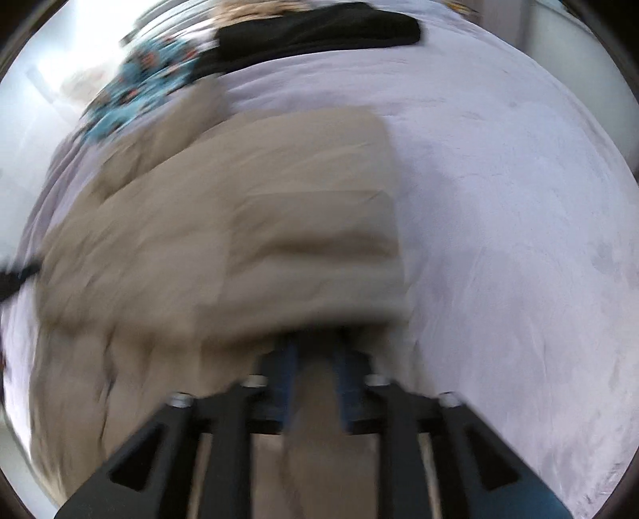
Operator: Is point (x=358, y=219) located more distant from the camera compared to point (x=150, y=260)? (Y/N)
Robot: N
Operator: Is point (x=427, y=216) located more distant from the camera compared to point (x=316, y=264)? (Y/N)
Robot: Y
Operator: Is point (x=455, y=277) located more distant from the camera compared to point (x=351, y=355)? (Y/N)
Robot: Y
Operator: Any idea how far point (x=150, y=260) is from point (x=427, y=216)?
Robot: roughly 7.5 inches
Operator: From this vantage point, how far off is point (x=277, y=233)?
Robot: Around 4.8 inches.
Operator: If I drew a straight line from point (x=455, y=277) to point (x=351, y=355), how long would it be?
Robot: Roughly 3.3 inches.
